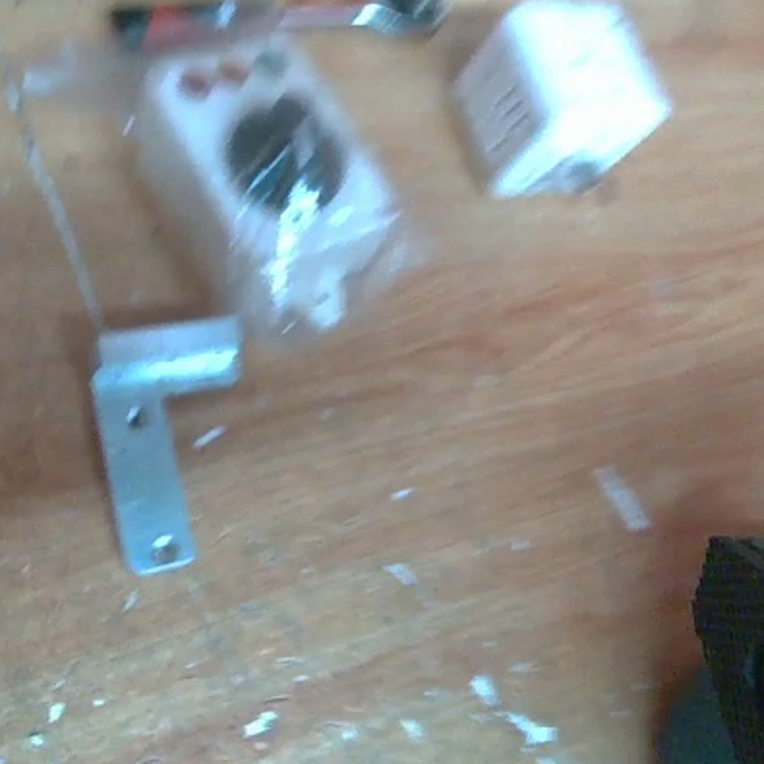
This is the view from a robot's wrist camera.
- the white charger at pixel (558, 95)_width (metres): 0.076
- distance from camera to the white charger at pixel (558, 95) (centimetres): 28.0
